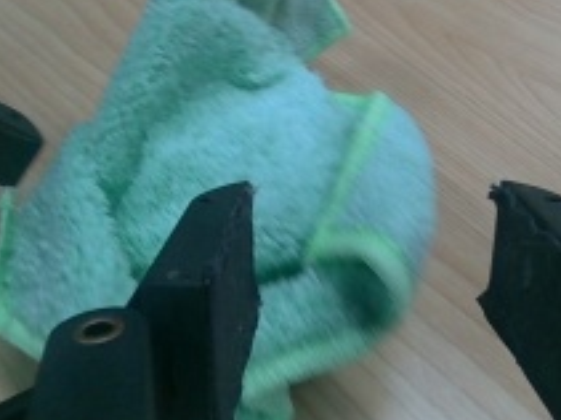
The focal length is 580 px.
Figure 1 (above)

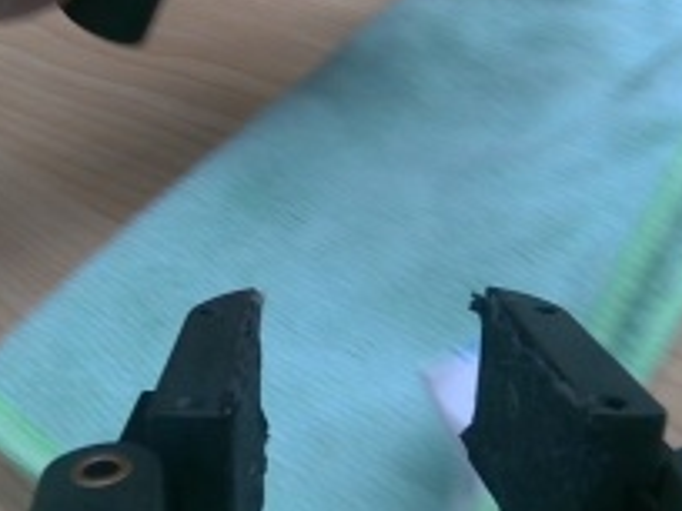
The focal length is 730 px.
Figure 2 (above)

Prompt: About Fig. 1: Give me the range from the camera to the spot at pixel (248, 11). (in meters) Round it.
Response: Approximately 0.16m

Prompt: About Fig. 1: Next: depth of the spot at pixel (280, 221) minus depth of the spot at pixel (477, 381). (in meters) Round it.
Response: Approximately -0.03m

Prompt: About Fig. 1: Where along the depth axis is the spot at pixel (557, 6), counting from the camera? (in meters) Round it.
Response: Approximately 0.28m

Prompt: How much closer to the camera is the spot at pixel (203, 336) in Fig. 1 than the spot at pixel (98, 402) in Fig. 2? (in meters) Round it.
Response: 0.09m

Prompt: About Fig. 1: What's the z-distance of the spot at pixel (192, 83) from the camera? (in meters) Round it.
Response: Approximately 0.15m

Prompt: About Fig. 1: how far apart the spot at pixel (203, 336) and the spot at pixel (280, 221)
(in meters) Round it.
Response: Approximately 0.05m

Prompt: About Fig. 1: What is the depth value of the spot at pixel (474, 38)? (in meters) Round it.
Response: Approximately 0.26m

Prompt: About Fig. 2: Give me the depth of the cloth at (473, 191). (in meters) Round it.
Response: Approximately 0.20m

